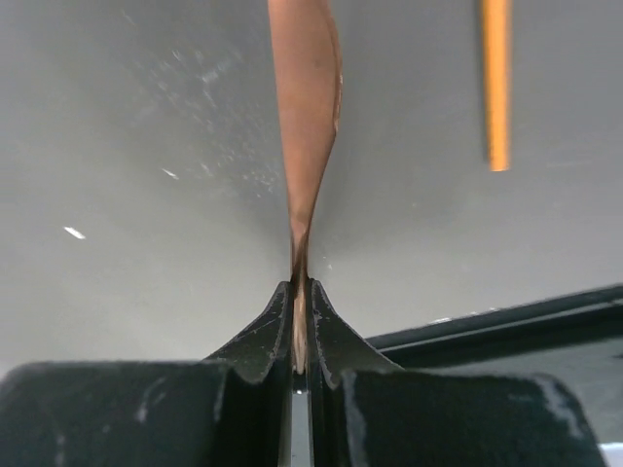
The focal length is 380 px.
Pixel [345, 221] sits 14.6 centimetres from the camera.
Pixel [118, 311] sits 20.5 centimetres from the camera.
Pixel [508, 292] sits 16.4 centimetres from the camera.
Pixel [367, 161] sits 12.8 centimetres from the camera.
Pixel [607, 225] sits 13.5 centimetres from the camera.
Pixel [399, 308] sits 17.9 centimetres from the camera.
